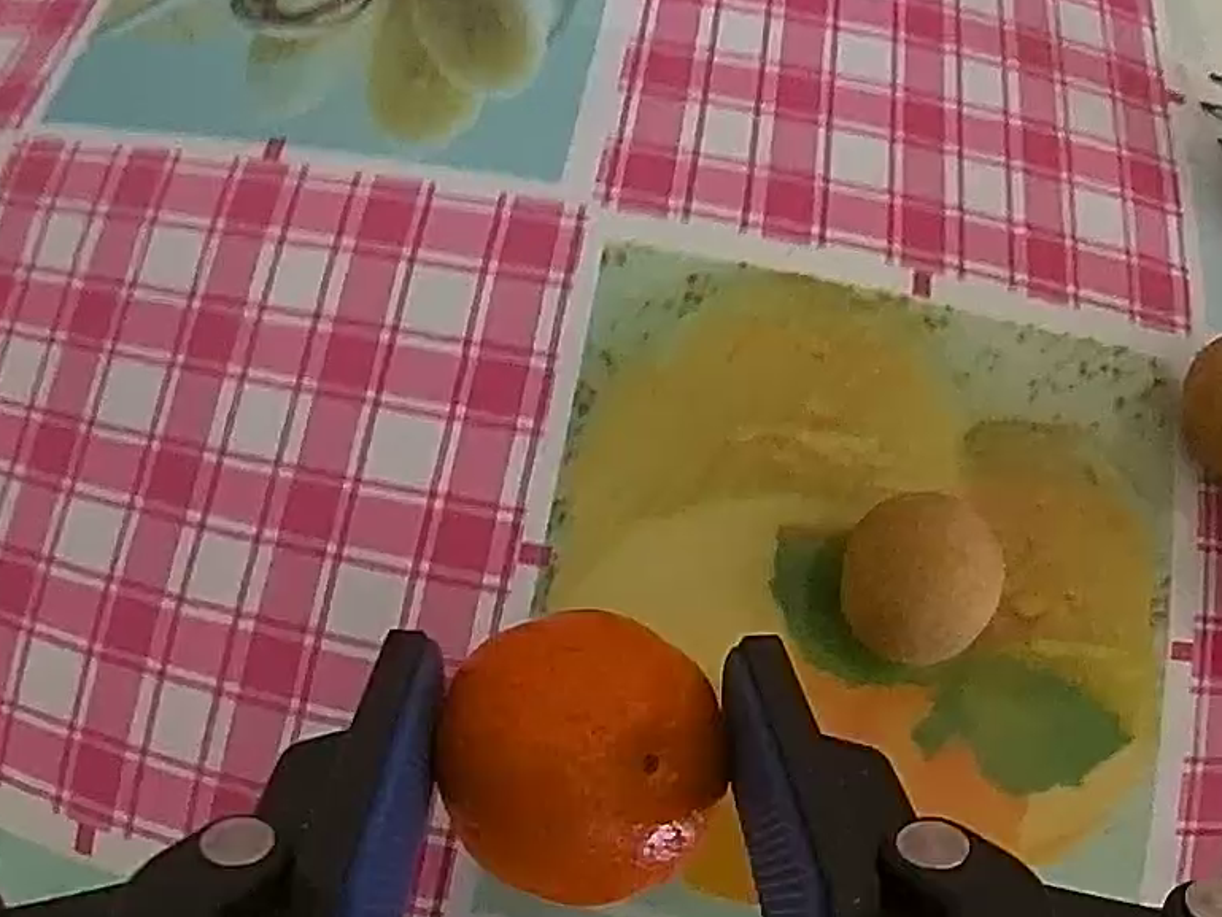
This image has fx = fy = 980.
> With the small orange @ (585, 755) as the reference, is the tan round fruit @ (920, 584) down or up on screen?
up
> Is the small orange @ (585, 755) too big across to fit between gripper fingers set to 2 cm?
Yes.
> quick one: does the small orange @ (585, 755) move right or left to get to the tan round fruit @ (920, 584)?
right
